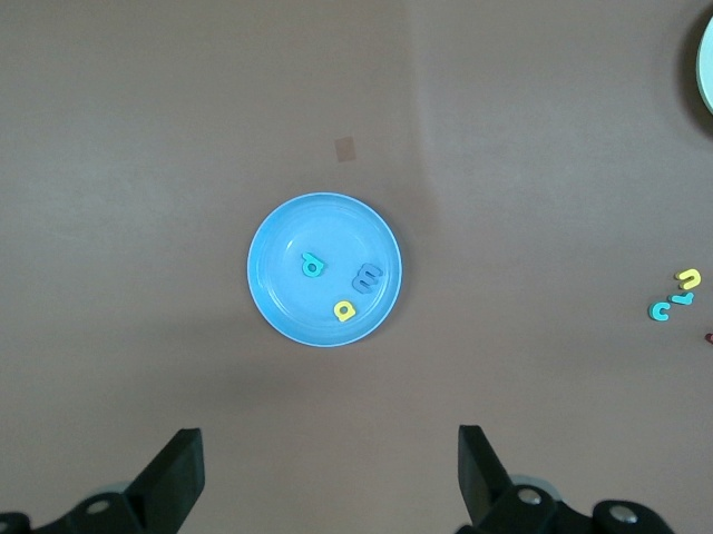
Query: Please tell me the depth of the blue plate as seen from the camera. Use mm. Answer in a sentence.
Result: Along the camera's viewing axis, the blue plate is 570mm out.
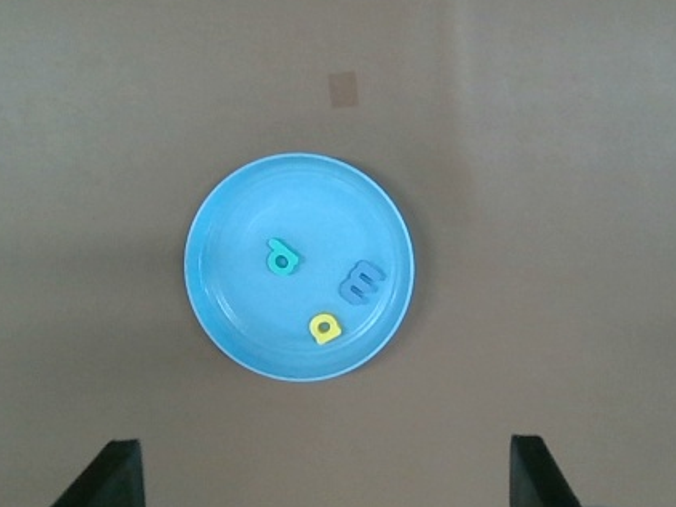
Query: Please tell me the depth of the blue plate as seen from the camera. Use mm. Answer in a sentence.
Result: Along the camera's viewing axis, the blue plate is 553mm out.
